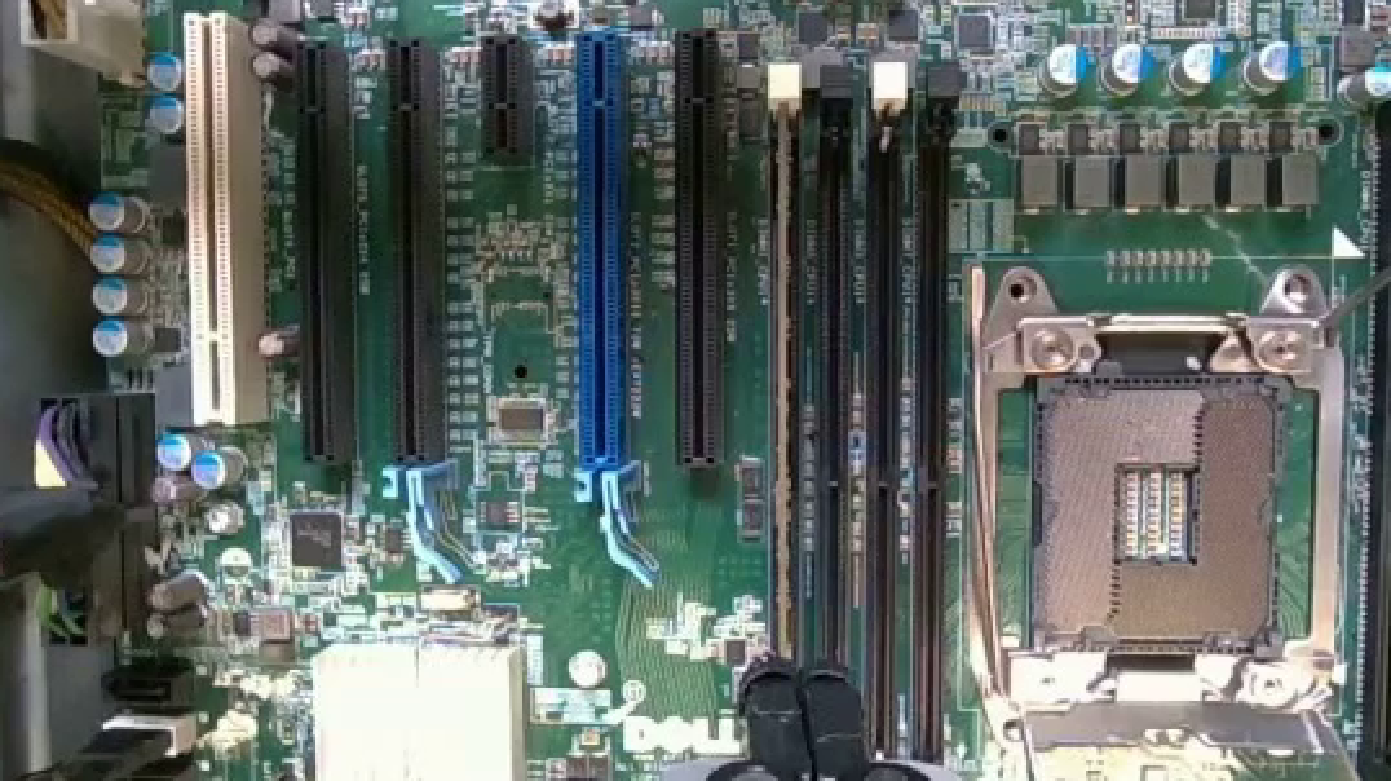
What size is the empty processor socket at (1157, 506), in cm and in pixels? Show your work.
Actual size ≈ 5.7 cm
Opposite edges: (1155, 650), (1160, 379)
Size in the image = √((1160 − 1155)² + (650 − 379)²) = 271 px
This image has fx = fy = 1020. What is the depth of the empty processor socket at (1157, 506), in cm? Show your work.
Depth = focal length × actual size / size in the image = 1020 × 5.7 / 271 = 21.5 cm
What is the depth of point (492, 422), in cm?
22.5
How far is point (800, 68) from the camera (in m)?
0.198
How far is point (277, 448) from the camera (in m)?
0.228
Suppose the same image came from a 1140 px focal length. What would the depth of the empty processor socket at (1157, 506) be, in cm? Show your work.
Depth = focal length × actual size / size in the image = 1140 × 5.7 / 271 = 24.0 cm
